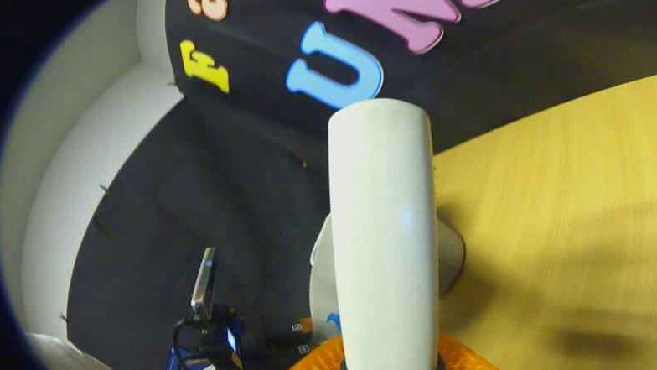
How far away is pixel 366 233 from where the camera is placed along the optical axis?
0.286 ft

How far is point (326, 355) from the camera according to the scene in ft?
0.32

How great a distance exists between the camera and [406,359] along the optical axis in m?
0.07

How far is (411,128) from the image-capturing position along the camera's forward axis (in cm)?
9.3

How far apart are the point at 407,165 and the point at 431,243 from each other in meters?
0.03

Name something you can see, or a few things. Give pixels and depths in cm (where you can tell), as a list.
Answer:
- white broom (384, 234): 8.5 cm
- yellow wooden table (604, 234)
- dustpan (450, 254)

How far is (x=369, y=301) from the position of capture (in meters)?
0.08

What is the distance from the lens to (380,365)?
0.08 metres

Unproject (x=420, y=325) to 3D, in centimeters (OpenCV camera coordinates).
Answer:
(3.1, 5.6, 7.9)

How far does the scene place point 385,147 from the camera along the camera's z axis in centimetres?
9.1

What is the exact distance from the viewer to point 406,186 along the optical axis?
88 millimetres

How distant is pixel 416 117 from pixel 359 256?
61 mm

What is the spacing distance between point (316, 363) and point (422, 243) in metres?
0.07

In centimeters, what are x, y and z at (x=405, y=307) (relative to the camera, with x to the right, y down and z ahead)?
(2.5, 4.7, 8.0)
